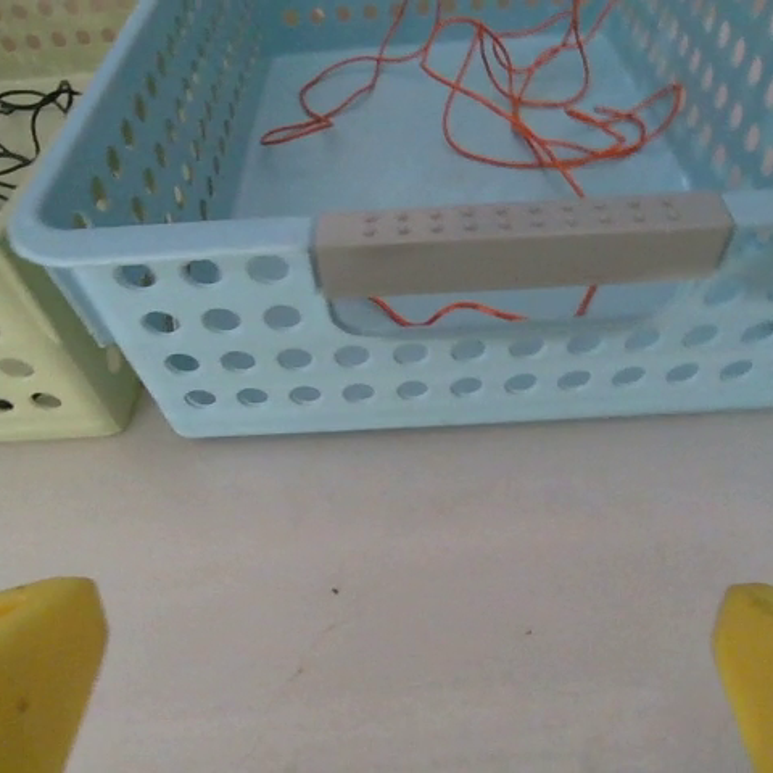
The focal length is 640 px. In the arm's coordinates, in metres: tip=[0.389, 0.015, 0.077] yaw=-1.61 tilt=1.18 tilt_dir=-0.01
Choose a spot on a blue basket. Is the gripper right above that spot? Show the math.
Blue basket: at (179, 229)
Going straight down, the gripper lands at: (425, 719)
Offset right in the picture ≈ -0.044 m
Offset up in the picture ≈ 0.068 m
Picture right, in the arm's axes = (cos(yaw), sin(yaw)) = (cos(-1.61), sin(-1.61)) = (-0.039, -0.999)
Picture up, in the arm's axes = (-sin(yaw), cos(yaw)) = (0.999, -0.039)
Move = offset right · picture right + offset up · picture up = -0.044 · (-0.039, -0.999) + 0.068 · (0.999, -0.039) = (0.070, 0.041) m
New position = tip + move = (0.389, 0.015) + (0.070, 0.041) = (0.459, 0.056) m
Length of the move = √(0.070² + 0.041²) = 0.081 m
Lined up (within 0.02 m)? 0.081 ≥ 0.02, so no
